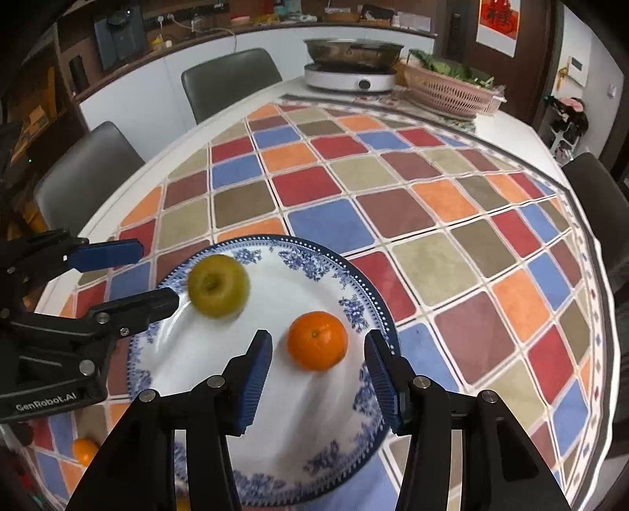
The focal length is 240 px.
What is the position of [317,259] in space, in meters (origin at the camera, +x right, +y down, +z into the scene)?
(-0.001, -0.009, 0.196)

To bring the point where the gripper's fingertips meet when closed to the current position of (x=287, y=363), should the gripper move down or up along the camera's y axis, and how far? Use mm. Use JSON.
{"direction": "down", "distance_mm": 28}

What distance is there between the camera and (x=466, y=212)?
0.24 metres

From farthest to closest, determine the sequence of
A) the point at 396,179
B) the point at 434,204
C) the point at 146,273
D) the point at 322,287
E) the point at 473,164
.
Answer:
the point at 473,164 > the point at 396,179 > the point at 434,204 > the point at 146,273 > the point at 322,287

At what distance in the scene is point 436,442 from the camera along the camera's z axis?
4.5 centimetres

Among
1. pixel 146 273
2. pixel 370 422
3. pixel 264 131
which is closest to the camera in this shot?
pixel 370 422

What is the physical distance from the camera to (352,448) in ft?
0.39

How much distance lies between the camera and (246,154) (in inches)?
12.57

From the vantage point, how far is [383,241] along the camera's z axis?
21.9cm

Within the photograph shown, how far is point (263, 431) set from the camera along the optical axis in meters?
0.13

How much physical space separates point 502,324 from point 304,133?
37.4 cm

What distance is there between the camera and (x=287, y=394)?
0.15m

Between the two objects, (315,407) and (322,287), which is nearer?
(315,407)

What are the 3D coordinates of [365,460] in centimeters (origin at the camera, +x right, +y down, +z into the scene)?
(2.9, 11.5, 11.2)

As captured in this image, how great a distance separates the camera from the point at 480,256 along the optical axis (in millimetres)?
207

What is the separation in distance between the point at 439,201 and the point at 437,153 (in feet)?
0.41

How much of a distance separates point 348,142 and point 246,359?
13.15 inches

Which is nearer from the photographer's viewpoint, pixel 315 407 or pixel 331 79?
pixel 315 407

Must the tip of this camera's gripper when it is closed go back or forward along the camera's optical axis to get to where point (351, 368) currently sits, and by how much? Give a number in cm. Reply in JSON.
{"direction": "forward", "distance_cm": 2.4}

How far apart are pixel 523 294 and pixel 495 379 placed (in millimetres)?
99

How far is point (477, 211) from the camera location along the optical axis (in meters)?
0.24

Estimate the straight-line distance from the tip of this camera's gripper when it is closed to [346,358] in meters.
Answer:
0.04

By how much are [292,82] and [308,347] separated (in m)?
0.75

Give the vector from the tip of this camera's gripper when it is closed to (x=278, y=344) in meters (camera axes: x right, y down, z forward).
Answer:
(-0.030, 0.017, 0.039)

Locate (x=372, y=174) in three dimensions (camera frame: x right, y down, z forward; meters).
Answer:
(0.066, -0.119, 0.277)

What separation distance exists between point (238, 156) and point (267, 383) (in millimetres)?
308
